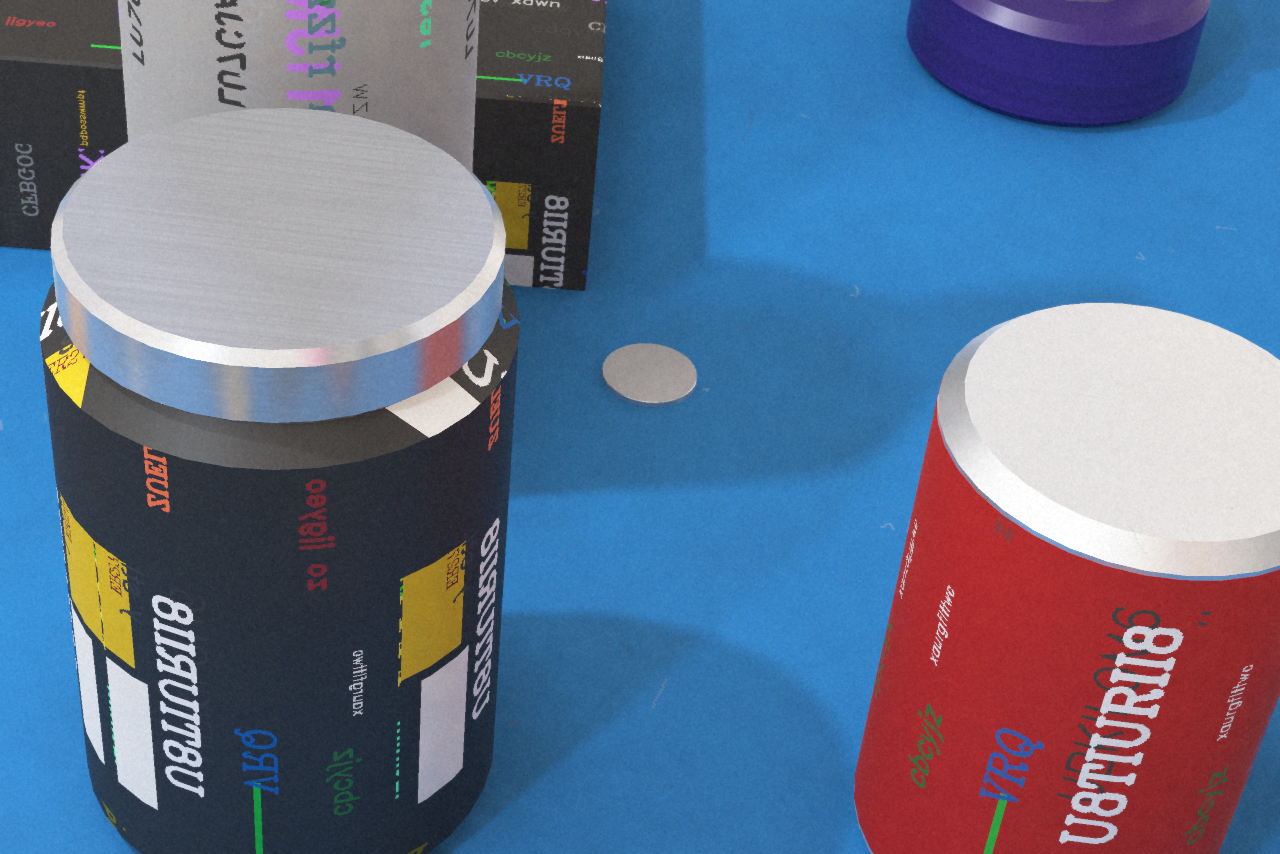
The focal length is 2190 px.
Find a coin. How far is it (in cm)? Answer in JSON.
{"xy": [649, 375], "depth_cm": 55.6}
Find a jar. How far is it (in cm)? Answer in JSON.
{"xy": [283, 481], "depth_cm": 35.0}
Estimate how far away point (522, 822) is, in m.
0.44
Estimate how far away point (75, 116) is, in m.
0.55
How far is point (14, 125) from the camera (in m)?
0.55
